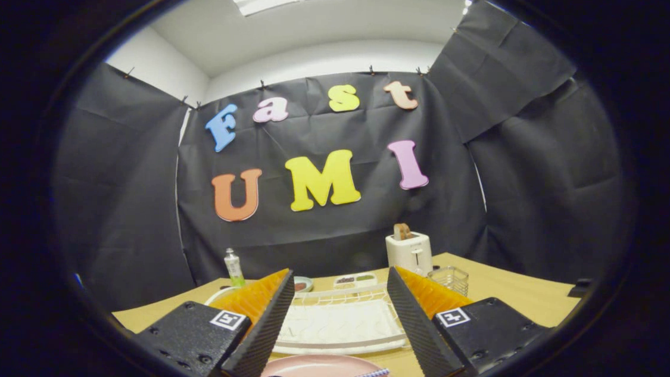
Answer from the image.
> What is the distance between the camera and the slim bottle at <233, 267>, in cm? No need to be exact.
~59 cm.
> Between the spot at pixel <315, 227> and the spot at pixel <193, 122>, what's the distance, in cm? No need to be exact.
~119 cm.
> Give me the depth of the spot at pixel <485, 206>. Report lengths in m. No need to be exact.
~0.83 m.
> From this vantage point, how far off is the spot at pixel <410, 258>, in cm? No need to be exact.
~52 cm.
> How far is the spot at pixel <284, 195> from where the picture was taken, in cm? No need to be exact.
~92 cm.
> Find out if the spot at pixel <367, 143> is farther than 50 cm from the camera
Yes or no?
Yes.
